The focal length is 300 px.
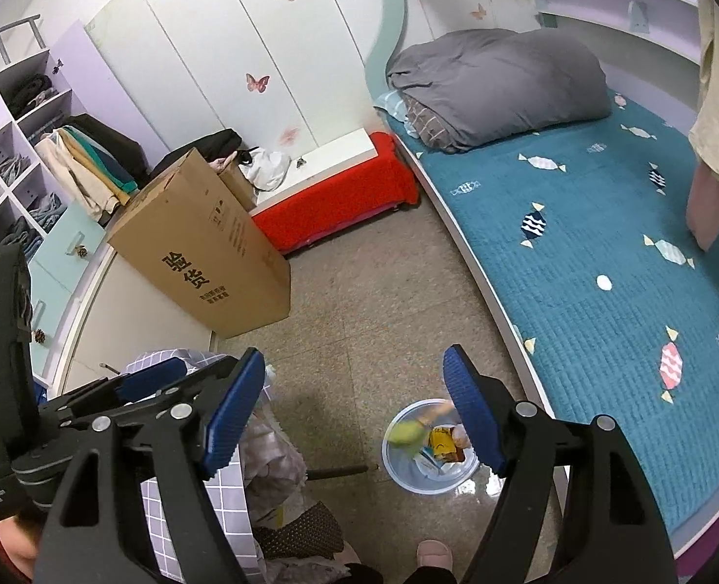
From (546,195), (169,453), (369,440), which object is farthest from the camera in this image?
(369,440)

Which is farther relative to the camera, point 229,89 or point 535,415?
point 229,89

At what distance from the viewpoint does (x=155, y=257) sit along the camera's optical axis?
39.84 inches

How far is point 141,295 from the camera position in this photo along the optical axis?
106.3 cm

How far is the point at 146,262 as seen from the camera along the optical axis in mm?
1019

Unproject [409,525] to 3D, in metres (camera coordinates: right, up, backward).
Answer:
(0.158, -0.735, -0.724)

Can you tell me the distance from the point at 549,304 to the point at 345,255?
1.093 meters

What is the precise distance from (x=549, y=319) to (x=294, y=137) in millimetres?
1471

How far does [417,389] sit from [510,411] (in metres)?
0.981

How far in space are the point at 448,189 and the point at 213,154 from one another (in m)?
1.055

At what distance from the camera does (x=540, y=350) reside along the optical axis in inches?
20.10

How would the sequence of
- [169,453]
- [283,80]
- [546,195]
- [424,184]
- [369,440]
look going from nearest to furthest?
[169,453] < [546,195] < [369,440] < [424,184] < [283,80]

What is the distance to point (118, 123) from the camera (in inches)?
39.97

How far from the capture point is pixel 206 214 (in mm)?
992

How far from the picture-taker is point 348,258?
1.492 metres

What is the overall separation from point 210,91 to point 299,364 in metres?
1.406

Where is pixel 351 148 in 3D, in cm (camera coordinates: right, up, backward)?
(-3.7, 69.5, -134.2)

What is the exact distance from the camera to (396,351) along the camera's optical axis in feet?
3.654

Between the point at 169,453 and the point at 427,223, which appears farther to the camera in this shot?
the point at 427,223

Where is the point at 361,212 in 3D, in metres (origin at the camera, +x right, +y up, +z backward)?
(0.011, 0.392, -1.460)

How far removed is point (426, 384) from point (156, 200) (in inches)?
44.35

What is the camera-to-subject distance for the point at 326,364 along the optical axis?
119.3 centimetres

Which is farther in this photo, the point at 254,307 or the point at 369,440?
the point at 254,307
